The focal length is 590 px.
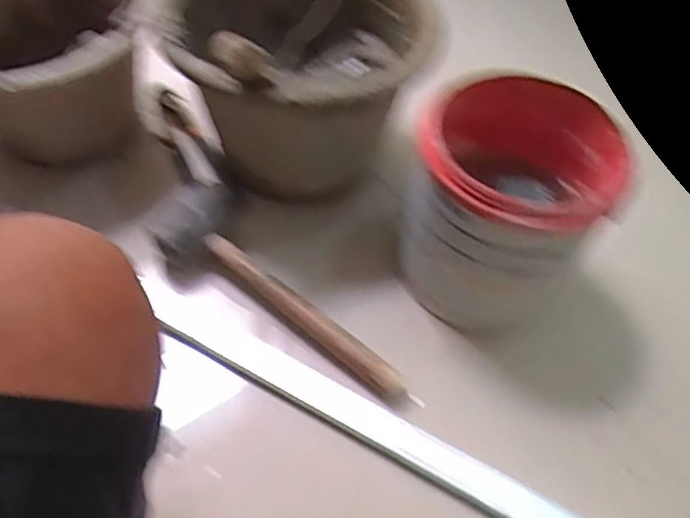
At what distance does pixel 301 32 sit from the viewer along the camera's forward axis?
49.2cm

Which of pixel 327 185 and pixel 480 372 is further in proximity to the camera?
pixel 327 185

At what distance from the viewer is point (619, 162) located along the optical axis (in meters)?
0.507

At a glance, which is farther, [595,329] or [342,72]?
[342,72]

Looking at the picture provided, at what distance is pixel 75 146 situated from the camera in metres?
0.693

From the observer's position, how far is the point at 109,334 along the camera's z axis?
0.270m

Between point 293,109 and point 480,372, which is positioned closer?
point 293,109

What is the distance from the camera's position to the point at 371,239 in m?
0.655

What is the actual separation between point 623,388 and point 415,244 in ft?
0.799

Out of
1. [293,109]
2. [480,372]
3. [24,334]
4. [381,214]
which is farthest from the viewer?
[381,214]

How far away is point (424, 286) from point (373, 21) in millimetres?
329

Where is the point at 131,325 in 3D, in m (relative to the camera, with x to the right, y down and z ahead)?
(-0.102, 0.032, 0.281)

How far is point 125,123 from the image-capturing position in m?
0.688

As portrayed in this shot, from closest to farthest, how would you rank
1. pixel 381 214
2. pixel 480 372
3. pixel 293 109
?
pixel 293 109 → pixel 480 372 → pixel 381 214

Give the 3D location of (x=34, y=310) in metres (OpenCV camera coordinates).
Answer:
(-0.131, 0.022, 0.249)

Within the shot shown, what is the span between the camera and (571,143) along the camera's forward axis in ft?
1.929

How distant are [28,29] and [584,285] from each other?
27.39 inches

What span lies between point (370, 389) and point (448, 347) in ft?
0.338

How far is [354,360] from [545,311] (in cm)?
20.0

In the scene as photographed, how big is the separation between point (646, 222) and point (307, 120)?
33.3 centimetres

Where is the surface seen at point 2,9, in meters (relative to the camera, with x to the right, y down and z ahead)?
(-0.399, -0.290, 0.685)

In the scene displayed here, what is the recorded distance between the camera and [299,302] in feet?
1.885

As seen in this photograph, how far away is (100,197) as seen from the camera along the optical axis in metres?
0.807
